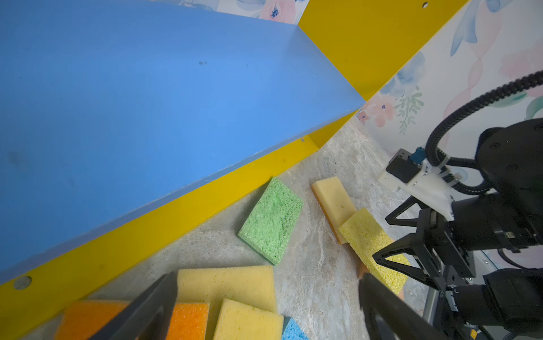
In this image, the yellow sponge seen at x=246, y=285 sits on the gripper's left.
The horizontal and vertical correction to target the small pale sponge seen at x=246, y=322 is 0.8 in left and 4.9 in down.
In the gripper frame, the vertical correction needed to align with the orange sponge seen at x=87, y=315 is 3.2 in down.
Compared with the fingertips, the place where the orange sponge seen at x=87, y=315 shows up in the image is lower.
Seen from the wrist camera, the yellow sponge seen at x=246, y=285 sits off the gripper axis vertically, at 5.0 in down.
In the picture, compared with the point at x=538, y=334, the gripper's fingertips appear higher.
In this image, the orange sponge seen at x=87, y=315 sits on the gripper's left.
